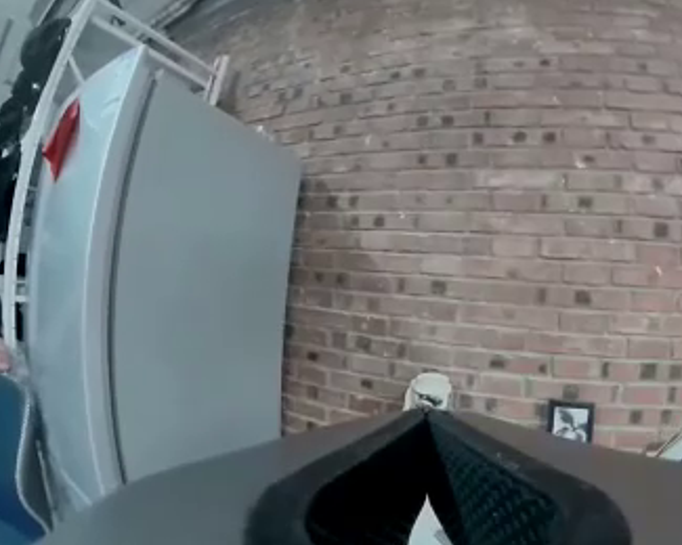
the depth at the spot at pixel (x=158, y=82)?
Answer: 520 millimeters.
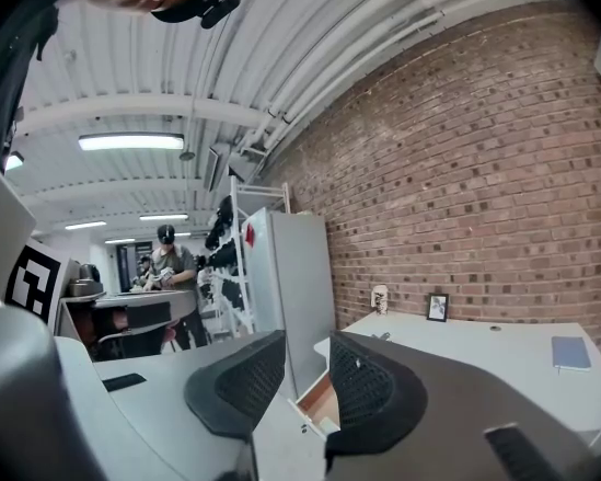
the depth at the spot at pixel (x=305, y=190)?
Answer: 1668 millimeters.
